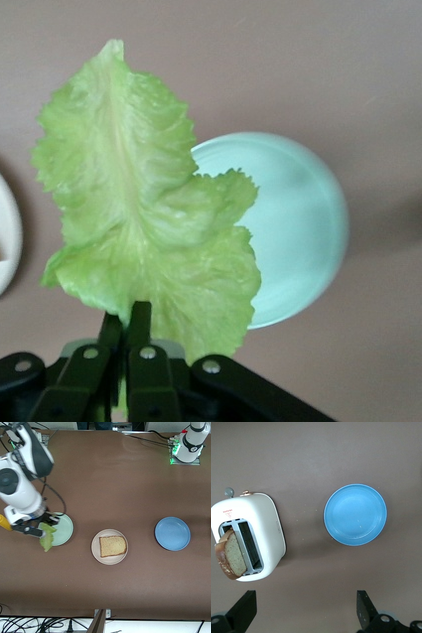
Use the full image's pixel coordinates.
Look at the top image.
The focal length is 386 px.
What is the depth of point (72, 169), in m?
0.146
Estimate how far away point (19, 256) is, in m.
0.419
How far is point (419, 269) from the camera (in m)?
0.401
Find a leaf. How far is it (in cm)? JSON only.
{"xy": [134, 222], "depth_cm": 14.9}
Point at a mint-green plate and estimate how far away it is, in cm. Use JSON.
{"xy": [294, 233], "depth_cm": 39.5}
